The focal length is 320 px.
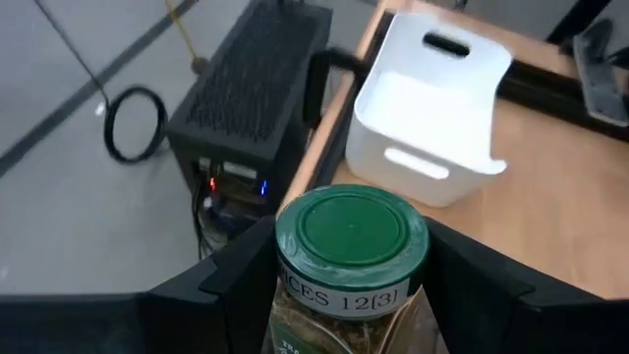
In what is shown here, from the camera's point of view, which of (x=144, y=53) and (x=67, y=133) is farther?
(x=144, y=53)

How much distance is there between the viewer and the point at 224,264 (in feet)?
0.23

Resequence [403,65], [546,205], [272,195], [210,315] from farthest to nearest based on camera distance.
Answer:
1. [272,195]
2. [403,65]
3. [546,205]
4. [210,315]

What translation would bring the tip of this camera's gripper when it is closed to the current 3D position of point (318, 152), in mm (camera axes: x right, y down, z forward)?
(-8, -46, 206)

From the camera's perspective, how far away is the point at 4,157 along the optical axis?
116.2cm

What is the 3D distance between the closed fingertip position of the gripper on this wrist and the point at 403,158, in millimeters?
177

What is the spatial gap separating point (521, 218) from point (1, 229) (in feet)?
4.73

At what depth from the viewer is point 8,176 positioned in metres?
1.13

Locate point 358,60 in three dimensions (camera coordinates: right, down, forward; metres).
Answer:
(0.046, -0.135, 0.358)

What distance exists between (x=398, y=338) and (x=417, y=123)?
12.60 inches

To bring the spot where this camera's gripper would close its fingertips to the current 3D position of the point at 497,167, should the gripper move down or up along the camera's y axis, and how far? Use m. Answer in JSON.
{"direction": "up", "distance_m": 0.029}

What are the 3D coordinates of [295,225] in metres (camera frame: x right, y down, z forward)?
(-0.006, 0.013, 0.088)

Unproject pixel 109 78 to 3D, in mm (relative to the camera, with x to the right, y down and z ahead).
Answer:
(-933, -458, 1417)

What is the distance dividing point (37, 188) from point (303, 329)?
1.43m

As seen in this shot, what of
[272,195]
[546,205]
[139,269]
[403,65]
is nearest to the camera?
[546,205]

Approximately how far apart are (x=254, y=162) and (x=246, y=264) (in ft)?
2.00

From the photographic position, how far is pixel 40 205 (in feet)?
3.59

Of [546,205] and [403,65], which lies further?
[403,65]

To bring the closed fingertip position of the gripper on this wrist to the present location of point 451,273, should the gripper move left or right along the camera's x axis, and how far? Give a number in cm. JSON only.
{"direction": "right", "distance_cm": 2.4}

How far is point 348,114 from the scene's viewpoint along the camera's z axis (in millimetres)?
347

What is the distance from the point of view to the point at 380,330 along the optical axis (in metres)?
0.08

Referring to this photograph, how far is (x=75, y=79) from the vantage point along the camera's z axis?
4.558ft

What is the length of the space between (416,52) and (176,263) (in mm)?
993

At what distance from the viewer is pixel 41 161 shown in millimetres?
1174

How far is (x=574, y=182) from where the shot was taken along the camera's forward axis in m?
0.37

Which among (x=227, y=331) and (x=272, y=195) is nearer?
(x=227, y=331)

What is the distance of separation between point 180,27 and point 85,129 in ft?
2.40
